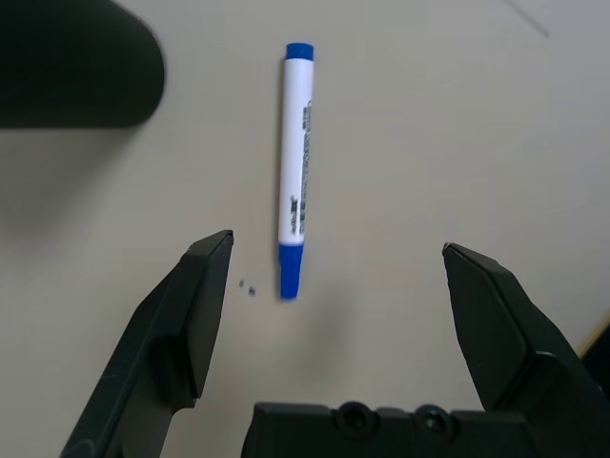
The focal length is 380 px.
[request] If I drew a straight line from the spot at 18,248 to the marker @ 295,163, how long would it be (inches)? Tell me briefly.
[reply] The distance from the spot at 18,248 to the marker @ 295,163 is 7.6 in.
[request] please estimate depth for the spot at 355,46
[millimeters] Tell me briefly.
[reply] Along the camera's viewing axis, the spot at 355,46 is 188 mm out.
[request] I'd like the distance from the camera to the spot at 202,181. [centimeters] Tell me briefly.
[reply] From the viewpoint of this photo, the spot at 202,181 is 21.4 cm away.
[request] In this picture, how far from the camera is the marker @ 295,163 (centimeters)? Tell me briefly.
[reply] The depth of the marker @ 295,163 is 19.2 cm.
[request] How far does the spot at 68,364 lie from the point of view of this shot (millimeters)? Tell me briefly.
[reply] The z-distance from the camera to the spot at 68,364 is 252 mm.
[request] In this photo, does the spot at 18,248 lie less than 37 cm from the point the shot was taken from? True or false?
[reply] True.
